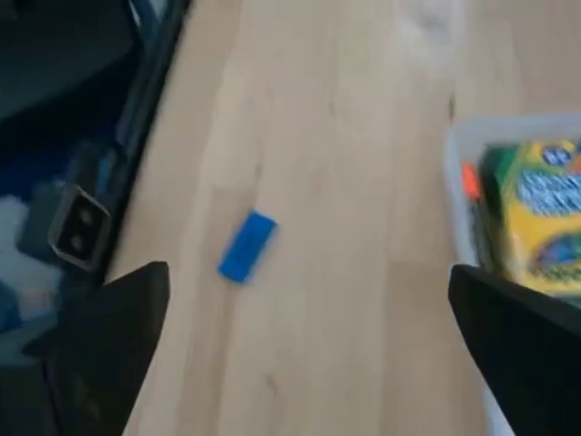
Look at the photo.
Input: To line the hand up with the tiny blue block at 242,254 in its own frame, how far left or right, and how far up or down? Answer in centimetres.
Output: Left: 3.0 cm, down: 5.9 cm.
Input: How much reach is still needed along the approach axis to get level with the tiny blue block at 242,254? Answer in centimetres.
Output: 13.9 cm.
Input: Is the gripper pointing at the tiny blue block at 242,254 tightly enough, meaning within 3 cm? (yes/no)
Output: No.
